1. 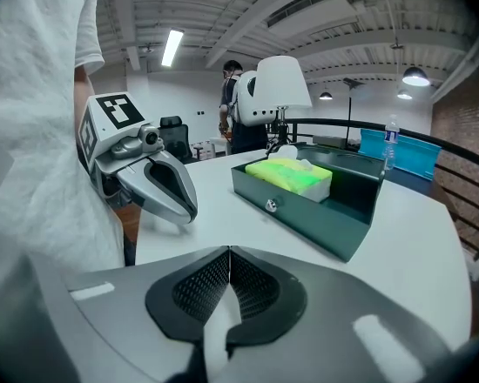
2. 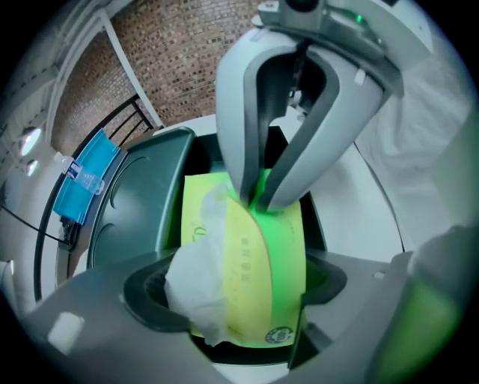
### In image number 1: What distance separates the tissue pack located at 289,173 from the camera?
About 19.9 cm

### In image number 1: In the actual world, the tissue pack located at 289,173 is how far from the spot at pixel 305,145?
About 23.3 cm

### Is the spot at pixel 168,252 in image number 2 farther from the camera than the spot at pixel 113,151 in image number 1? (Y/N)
N

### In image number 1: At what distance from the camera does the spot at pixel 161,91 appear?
About 251.7 cm

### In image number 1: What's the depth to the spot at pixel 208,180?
About 36.2 cm

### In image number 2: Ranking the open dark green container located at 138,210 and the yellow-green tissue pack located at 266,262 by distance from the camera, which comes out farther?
The open dark green container

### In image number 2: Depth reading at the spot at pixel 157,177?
About 11.1 cm

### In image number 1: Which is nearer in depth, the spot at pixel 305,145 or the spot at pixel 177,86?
The spot at pixel 305,145

